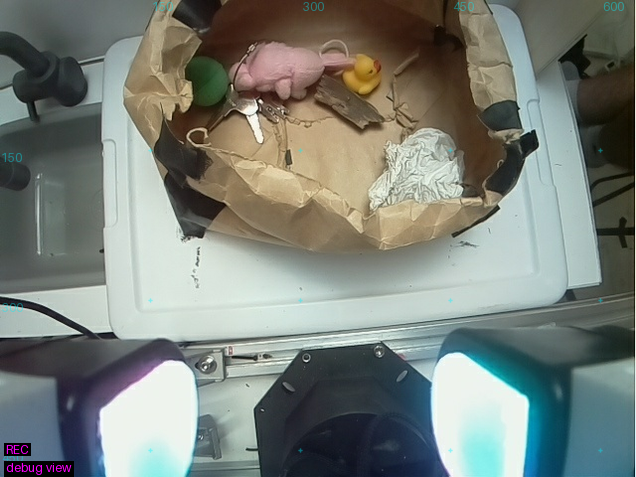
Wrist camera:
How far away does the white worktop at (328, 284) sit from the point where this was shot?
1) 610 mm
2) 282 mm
2)
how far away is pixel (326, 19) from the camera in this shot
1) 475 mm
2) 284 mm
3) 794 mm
2)
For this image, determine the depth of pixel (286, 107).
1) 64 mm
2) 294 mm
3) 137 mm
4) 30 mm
2)
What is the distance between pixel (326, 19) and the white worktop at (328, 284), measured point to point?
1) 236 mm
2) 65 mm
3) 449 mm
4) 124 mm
1)
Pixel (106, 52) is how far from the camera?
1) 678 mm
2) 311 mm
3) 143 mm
2)
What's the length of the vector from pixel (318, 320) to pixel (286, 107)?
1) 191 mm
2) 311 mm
1)
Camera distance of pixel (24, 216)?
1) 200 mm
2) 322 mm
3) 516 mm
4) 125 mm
2)
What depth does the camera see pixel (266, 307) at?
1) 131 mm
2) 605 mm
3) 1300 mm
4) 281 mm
4)
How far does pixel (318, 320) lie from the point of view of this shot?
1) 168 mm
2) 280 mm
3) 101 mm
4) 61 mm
2)
